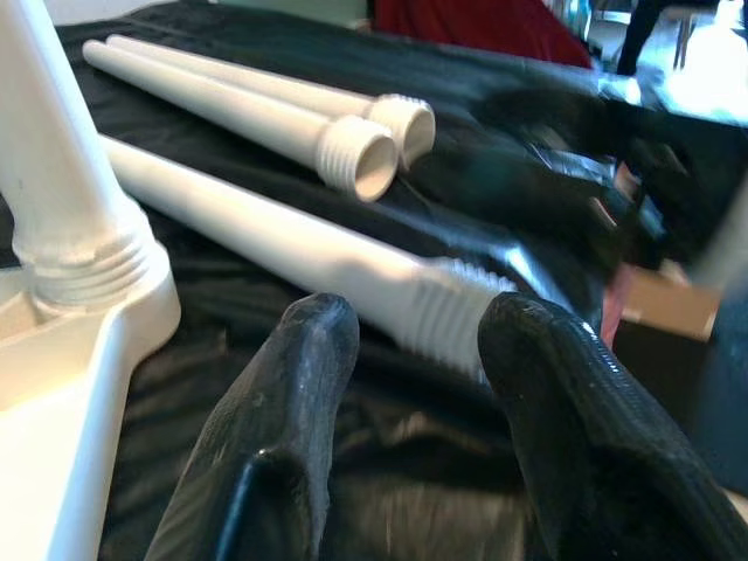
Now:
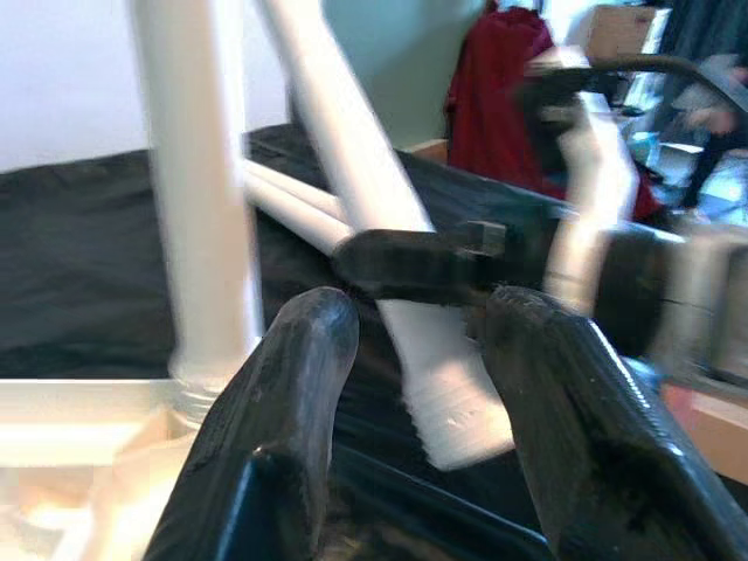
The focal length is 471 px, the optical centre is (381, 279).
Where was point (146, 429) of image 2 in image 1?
[0, 331]
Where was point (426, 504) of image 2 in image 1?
[360, 364]
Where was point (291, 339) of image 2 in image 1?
on the gripper
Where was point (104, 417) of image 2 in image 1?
out of view
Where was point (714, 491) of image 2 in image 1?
on the gripper
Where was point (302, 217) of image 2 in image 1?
[191, 86]
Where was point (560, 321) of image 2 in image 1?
on the gripper
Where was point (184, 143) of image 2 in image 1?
out of view
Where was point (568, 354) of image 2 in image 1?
on the gripper
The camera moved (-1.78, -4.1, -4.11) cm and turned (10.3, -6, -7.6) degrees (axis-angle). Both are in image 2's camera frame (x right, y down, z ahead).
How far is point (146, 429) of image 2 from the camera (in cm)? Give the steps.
In image 1: (0, 331)
Lens distortion: too large to triangulate
Depth by eye ≈ 24.0 cm
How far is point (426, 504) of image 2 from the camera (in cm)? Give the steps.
In image 1: (360, 364)
Lens distortion: small
Without the rotation = (360, 364) rotated by (-10.3, 6, 7.6) degrees = (392, 455)
Shift in y = 455 − 504 = -49 px
Pixels from centre = 455 − 279 = 176 px
Depth = (focal length × move down − pixels from centre × move ahead) ÷ shift = (471 × (-4.1) − 176 × (-4.11)) ÷ (-49) = (-1931.1 − (-723.36)) ÷ (-49) = -1207.74 ÷ (-49) = 24.6 cm
